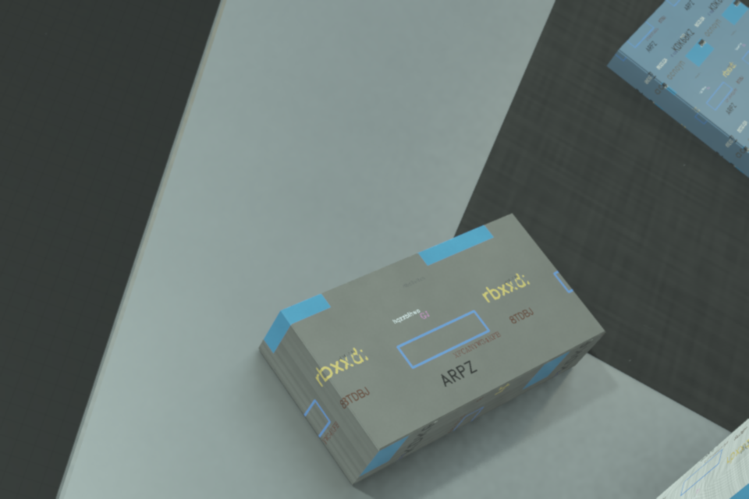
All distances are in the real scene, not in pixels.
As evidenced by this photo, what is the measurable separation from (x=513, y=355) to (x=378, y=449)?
10.4cm

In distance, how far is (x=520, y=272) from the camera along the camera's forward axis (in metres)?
0.777

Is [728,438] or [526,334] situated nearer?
[728,438]

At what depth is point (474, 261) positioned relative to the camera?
76.9 centimetres

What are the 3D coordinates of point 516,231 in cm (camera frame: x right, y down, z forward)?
(8.0, -1.0, 79.5)

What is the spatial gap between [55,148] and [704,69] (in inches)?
39.65

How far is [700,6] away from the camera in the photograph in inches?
40.55

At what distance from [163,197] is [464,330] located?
177mm

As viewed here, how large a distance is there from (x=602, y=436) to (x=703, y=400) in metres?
0.080

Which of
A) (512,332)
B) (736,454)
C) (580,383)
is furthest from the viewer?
(580,383)

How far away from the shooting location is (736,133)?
958mm

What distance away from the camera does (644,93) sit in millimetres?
970

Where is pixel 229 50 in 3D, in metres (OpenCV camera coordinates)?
(-0.087, -0.119, 0.848)

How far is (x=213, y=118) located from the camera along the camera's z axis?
31.94 inches

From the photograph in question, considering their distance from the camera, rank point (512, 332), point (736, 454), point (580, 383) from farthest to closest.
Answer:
point (580, 383) → point (512, 332) → point (736, 454)

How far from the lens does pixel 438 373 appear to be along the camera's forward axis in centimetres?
71.5

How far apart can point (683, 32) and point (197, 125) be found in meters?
0.385

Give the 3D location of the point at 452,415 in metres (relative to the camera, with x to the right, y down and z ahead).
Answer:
(0.039, 0.083, 0.710)

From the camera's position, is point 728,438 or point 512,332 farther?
point 512,332

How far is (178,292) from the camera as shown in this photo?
0.731 m

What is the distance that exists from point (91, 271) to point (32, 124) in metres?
0.228

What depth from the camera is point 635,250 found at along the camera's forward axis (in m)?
0.878

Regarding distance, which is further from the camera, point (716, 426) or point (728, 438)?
point (716, 426)
